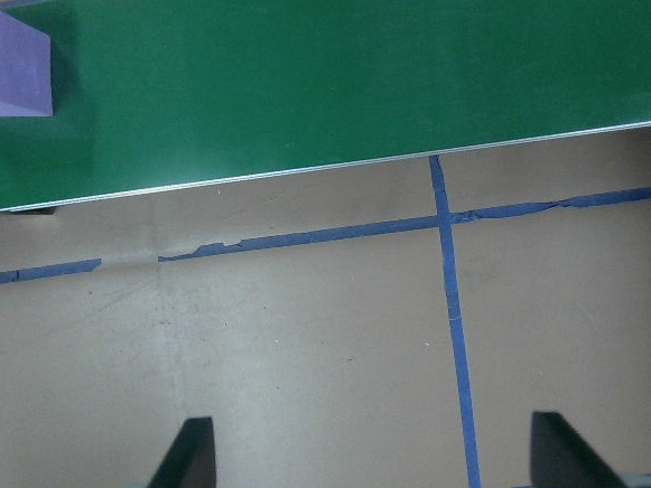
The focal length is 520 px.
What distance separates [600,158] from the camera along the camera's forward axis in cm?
42.9

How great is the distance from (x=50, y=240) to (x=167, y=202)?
11.2 cm

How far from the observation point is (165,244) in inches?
18.08

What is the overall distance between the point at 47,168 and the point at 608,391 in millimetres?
484

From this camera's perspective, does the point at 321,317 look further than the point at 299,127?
Yes

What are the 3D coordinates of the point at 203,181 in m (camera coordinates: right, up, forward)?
(-0.089, 0.045, 0.377)

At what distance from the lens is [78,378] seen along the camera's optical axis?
470 millimetres

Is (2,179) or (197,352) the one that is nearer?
(2,179)

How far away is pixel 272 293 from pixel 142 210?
0.448 feet

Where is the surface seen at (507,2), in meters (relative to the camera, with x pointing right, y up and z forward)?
(0.128, 0.171, 0.362)

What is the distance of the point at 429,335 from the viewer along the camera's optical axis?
1.459 feet

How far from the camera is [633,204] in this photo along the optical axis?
0.428 metres

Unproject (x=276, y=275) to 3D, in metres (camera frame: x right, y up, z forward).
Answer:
(-0.043, -0.028, 0.453)

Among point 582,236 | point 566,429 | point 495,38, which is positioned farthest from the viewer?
point 582,236

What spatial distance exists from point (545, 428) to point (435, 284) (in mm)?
310

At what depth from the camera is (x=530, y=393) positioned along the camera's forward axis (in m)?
0.440

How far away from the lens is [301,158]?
1.219ft

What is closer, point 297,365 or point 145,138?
point 145,138

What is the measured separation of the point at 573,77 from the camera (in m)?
0.358

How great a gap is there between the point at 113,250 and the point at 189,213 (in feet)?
0.251

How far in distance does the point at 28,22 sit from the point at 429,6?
297 millimetres

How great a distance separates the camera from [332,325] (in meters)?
0.451

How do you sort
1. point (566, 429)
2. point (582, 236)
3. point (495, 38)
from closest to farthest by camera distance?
point (566, 429) < point (495, 38) < point (582, 236)
